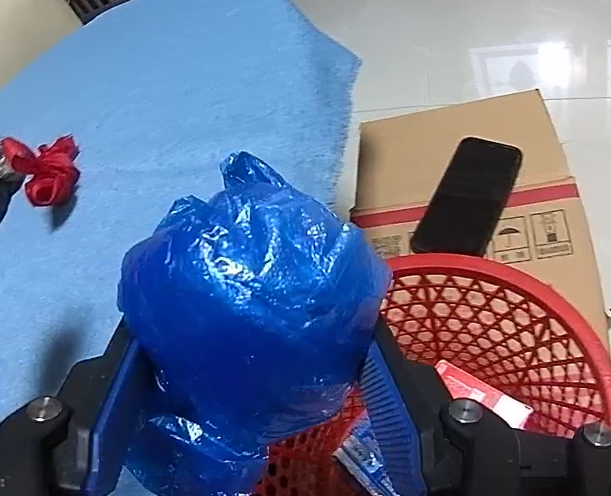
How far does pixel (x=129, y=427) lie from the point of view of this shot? Looks like 8.6 cm.
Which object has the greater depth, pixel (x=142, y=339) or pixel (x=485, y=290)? Looks like pixel (x=485, y=290).
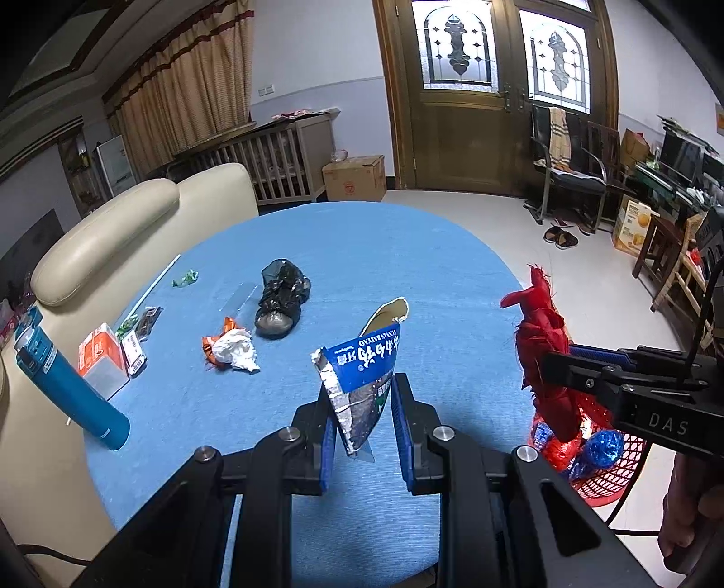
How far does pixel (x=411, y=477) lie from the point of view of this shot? Looks like 6.4 cm.
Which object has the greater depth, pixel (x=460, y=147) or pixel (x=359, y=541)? Looks like pixel (x=460, y=147).
